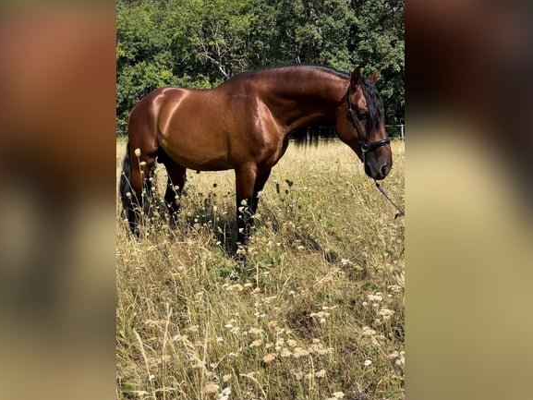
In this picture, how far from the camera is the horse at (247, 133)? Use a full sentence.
In this image, the depth of the horse at (247, 133) is roughly 432.4 cm.
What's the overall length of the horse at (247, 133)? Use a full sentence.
Taking its longest dimension, the horse at (247, 133) measures about 228.0 cm.
